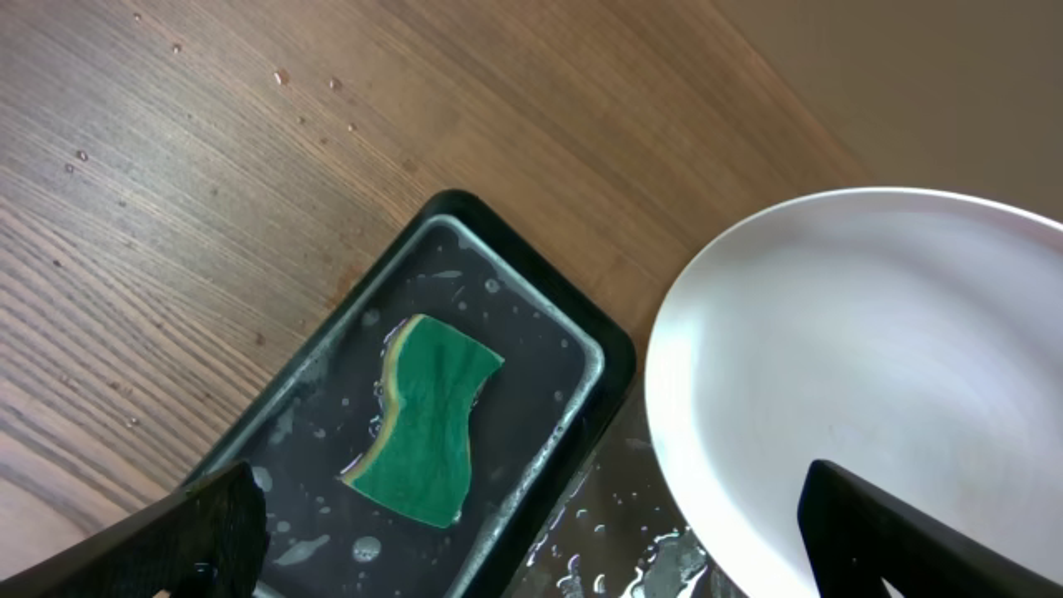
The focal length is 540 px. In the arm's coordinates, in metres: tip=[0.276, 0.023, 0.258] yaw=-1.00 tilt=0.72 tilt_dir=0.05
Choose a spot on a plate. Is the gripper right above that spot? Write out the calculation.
Plate: pixel (864, 366)
Going straight down, the gripper lands at: (356, 411)
Error right in the picture ≈ 0.154 m
Error up in the picture ≈ 0.027 m
Picture right, in the arm's axes = (cos(yaw), sin(yaw)) = (cos(-1.00), sin(-1.00)) = (0.540, -0.841)
Picture up, in the arm's axes = (-sin(yaw), cos(yaw)) = (0.841, 0.540)
Move = error right · picture right + error up · picture up = 0.154 · (0.540, -0.841) + 0.027 · (0.841, 0.540) = (0.106, -0.115) m
New position = tip + move = (0.276, 0.023) + (0.106, -0.115) = (0.382, -0.092) m
Length of the move = √(0.106² + (-0.115)²) = 0.156 m
Lined up (within 0.02 m)? 0.156 ≥ 0.02, so no
